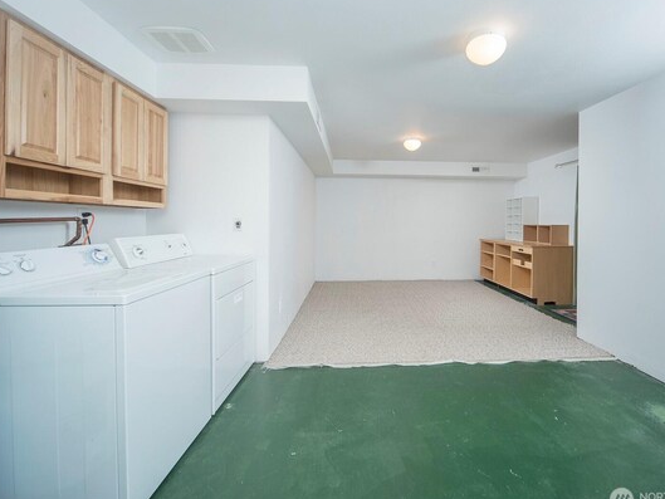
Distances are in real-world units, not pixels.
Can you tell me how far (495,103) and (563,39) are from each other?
1.16m

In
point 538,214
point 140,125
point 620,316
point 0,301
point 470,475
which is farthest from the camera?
point 538,214

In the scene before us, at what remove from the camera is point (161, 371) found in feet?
4.55

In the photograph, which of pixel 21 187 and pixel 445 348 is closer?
pixel 21 187

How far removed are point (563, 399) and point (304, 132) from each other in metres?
3.07

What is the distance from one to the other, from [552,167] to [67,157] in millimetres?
6536

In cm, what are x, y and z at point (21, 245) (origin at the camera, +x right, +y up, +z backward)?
(-169, 2, -169)

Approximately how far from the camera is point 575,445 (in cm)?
176

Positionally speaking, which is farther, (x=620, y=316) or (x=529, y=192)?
(x=529, y=192)

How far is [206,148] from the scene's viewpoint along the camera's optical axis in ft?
8.84

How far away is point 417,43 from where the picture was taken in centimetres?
209

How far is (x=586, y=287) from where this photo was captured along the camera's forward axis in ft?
10.6

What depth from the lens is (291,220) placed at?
383 centimetres

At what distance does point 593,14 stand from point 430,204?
496 cm

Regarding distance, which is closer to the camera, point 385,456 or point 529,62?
point 385,456

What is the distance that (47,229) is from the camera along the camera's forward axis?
6.04 feet

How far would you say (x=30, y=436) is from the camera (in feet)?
3.76

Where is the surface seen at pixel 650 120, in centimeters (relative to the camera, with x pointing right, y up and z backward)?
(247, 101, -257)

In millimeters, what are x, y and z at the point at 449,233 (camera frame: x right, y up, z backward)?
(2432, 347, -6784)

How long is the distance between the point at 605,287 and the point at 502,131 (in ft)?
7.30

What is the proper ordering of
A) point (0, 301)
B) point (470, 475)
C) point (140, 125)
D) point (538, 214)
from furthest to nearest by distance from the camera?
point (538, 214) → point (140, 125) → point (470, 475) → point (0, 301)

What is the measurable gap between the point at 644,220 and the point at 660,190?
0.83 ft

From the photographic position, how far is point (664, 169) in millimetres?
2456
